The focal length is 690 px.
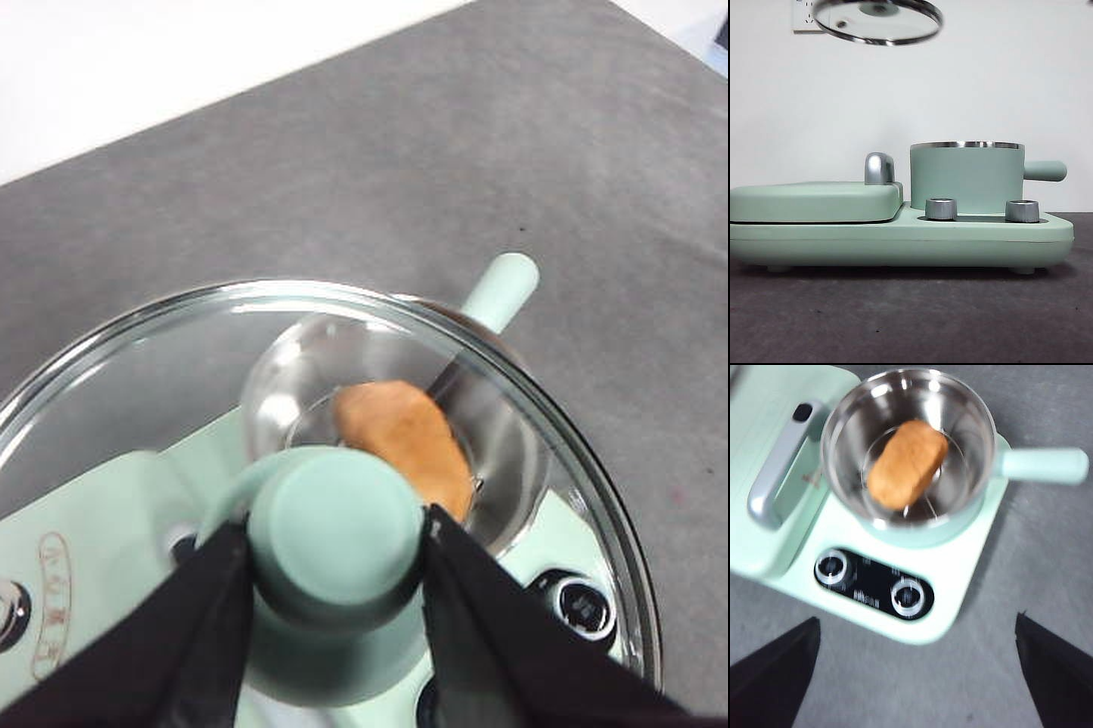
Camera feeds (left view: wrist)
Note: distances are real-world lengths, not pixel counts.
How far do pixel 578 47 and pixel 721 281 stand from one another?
0.328 m

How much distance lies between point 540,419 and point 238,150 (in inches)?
20.20

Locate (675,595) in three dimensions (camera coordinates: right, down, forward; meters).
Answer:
(0.202, 0.150, 0.457)

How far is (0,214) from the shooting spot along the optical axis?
0.550 m

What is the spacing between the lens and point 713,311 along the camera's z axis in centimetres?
59.1

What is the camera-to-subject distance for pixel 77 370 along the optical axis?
0.534ft

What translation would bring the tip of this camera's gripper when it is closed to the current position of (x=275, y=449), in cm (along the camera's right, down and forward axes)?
(-2.0, -0.7, 5.8)

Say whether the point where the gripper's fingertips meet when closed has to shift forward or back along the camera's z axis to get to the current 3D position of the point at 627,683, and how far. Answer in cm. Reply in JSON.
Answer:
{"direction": "back", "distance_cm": 5.1}

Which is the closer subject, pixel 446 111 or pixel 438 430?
pixel 438 430

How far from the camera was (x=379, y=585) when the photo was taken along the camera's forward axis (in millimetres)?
104

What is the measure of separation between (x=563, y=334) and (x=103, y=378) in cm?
45.6

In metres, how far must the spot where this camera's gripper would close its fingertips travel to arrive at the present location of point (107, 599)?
0.058

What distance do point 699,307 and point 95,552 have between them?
56.9 cm

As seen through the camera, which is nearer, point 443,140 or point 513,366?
point 513,366

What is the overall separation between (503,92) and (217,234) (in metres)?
0.346

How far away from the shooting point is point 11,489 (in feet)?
0.487

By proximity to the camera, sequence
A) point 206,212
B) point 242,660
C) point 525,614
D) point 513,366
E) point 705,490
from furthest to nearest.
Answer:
point 206,212 → point 705,490 → point 513,366 → point 242,660 → point 525,614

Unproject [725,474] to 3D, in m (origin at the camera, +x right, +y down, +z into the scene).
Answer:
(0.261, 0.080, 0.511)

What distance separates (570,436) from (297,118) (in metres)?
0.551

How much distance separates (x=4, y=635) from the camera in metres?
0.137

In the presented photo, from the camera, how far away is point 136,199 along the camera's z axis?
576mm

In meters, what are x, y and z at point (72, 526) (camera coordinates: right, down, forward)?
(-0.062, 0.035, 0.145)

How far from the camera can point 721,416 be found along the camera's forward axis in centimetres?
53.6

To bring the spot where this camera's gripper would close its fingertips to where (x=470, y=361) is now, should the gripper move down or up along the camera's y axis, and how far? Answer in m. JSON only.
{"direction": "up", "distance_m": 0.030}

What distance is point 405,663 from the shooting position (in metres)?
0.124

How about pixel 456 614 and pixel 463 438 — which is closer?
pixel 456 614

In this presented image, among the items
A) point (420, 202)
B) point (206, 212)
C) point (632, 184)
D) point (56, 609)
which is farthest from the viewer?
point (632, 184)
